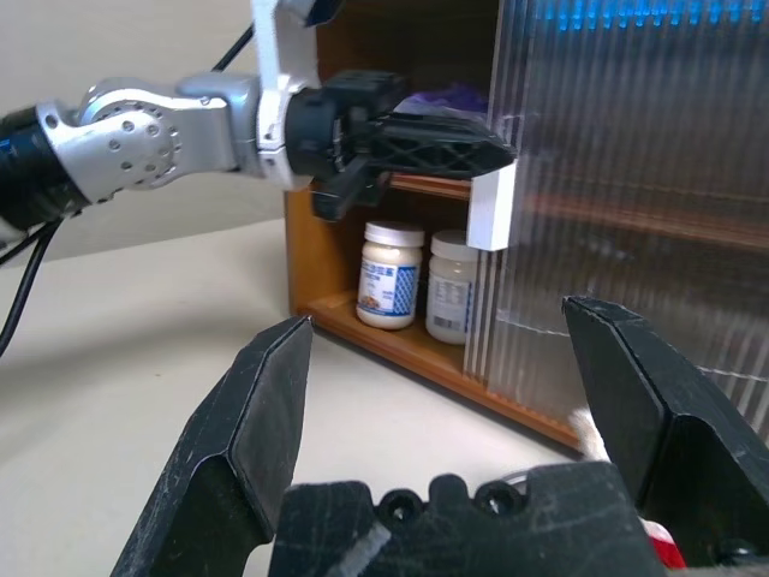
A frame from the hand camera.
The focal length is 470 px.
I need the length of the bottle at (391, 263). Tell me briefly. About 9.8 centimeters.
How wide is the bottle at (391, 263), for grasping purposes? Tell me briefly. I'd estimate 5.4 centimeters.
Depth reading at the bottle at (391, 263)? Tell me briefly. 41.5 centimeters from the camera.
